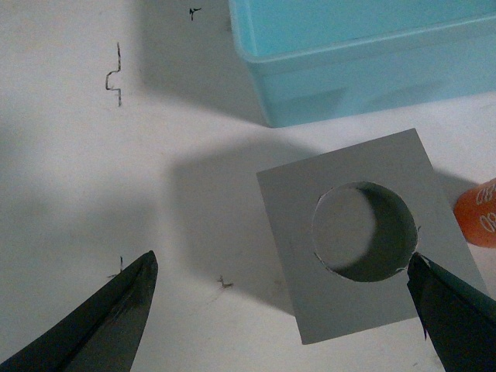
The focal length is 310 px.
Vertically in the frame, which direction is the orange cylinder from the blue box near (324, 60): down or up?
1. down 2. up
1. down
Would you say the blue box near (324, 60) is to the left of my fingertips?
1. Yes 2. No
2. No
Consider the orange cylinder. Is the blue box near (324, 60) to its right or its left in the image?
1. right 2. left
2. left
